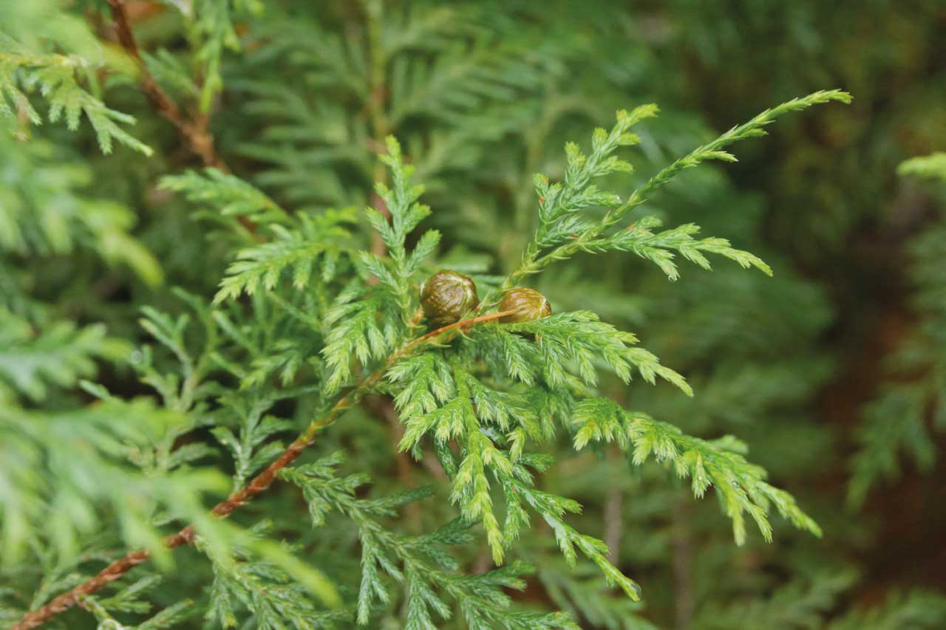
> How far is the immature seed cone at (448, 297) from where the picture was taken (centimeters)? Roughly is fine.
Roughly 20 centimeters.
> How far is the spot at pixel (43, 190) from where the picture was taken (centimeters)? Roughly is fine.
Roughly 16 centimeters.
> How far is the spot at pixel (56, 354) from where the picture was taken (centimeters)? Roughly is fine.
Roughly 16 centimeters.
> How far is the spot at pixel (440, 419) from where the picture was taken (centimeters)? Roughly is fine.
Roughly 19 centimeters.
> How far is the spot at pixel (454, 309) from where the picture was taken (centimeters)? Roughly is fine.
Roughly 20 centimeters.
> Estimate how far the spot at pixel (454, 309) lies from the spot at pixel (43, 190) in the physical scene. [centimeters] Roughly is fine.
I get 8 centimeters.
